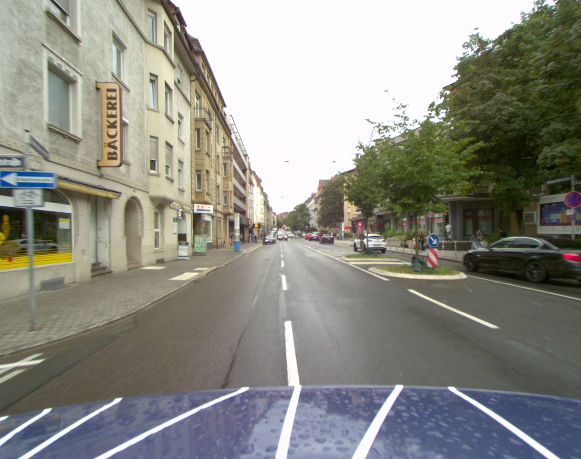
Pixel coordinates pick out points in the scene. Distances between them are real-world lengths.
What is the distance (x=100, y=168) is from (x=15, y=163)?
3245 mm

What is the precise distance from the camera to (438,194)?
990 cm

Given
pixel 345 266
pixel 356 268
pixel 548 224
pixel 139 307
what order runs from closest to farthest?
pixel 139 307, pixel 356 268, pixel 345 266, pixel 548 224

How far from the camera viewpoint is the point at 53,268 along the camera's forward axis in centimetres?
881

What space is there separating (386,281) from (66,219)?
1029cm

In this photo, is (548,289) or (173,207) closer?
(548,289)

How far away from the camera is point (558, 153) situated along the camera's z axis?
10252 millimetres

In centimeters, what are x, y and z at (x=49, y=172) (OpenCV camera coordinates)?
(-685, -160, 875)

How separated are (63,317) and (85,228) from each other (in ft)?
15.1

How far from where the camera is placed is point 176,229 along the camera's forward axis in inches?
739

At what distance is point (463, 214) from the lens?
2798 cm

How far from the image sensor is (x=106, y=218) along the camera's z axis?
11.5 metres

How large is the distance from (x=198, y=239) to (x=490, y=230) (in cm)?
2717

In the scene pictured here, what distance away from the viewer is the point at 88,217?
10464 millimetres

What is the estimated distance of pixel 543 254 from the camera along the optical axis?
9.02m

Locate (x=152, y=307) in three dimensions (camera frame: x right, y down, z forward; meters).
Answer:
(-3.45, 1.94, 7.55)

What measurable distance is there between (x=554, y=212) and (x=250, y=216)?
5055 cm

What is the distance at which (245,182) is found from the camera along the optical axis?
57696 millimetres

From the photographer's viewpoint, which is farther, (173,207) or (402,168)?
(173,207)

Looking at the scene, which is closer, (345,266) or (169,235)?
(345,266)

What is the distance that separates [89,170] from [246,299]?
7.40 metres

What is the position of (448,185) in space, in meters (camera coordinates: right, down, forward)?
(4.94, -1.37, 9.26)

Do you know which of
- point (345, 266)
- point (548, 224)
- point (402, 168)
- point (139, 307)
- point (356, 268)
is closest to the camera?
point (139, 307)
